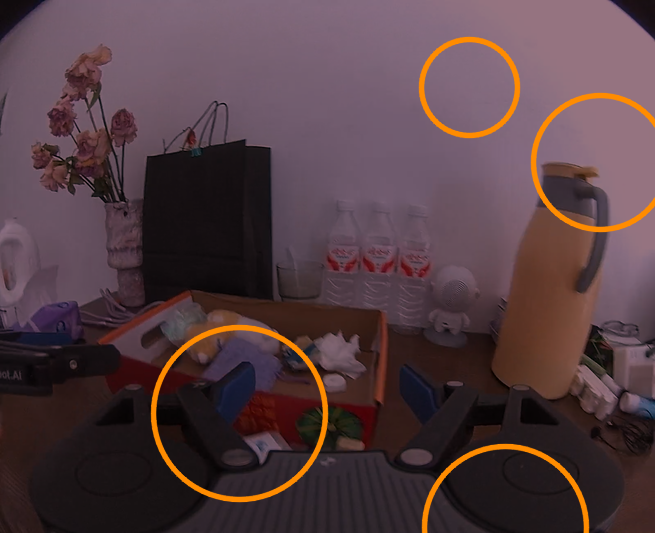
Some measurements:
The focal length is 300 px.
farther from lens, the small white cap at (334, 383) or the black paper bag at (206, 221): The black paper bag
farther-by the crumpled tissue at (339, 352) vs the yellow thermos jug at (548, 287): 4.0 inches
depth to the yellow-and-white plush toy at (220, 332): 15.8 inches
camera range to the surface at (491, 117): 16.9 inches
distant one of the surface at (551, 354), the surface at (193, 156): The surface at (193, 156)
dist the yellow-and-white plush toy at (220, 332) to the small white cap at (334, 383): 6.7 inches
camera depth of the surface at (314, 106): 19.4 inches
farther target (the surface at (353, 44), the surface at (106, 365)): The surface at (353, 44)
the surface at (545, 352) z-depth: 12.4 inches
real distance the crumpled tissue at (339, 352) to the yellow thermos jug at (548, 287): 11.4 inches
